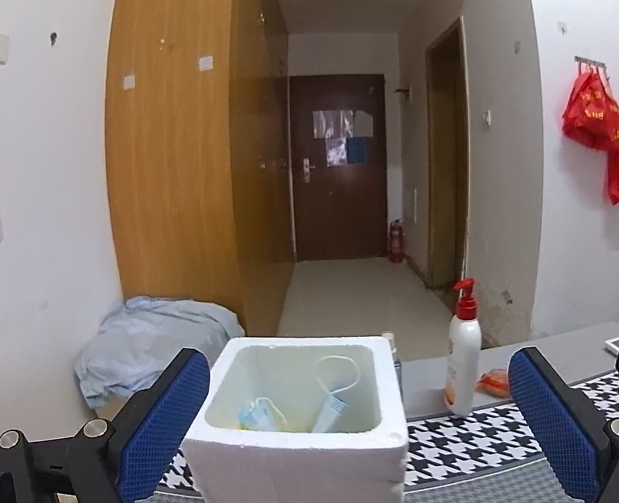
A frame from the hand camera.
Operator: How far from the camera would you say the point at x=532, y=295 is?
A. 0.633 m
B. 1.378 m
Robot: B.
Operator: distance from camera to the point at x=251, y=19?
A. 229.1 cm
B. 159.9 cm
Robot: B.
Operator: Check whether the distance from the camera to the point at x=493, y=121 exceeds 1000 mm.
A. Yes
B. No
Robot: A.
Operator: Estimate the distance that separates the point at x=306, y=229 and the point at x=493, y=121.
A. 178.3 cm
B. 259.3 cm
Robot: B.
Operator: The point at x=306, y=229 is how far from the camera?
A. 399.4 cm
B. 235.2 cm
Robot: A.
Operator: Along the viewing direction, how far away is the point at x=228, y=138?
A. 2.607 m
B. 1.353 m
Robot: B.
